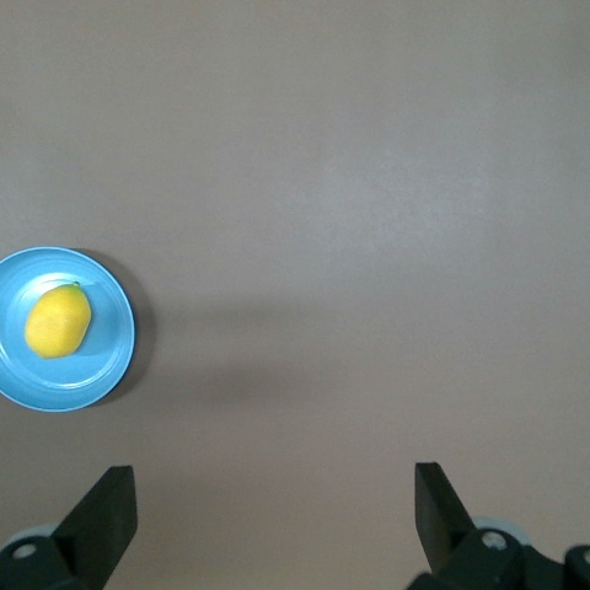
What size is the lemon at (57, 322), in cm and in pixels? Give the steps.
True size ≈ 7.3 cm
Endpoints: (43, 293), (72, 352)
Apparent size = √((72 − 43)² + (352 − 293)²) = 66 px
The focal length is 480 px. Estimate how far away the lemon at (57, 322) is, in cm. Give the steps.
Distance from the camera = focal length × true size ÷ apparent size = 480 × 7.3 ÷ 66 = 53.1 cm
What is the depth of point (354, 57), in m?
0.552
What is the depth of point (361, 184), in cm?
56.5
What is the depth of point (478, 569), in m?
0.094
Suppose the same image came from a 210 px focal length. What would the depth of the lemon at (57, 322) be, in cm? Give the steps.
Distance from the camera = focal length × true size ÷ apparent size = 210 × 7.3 ÷ 66 = 23.2 cm
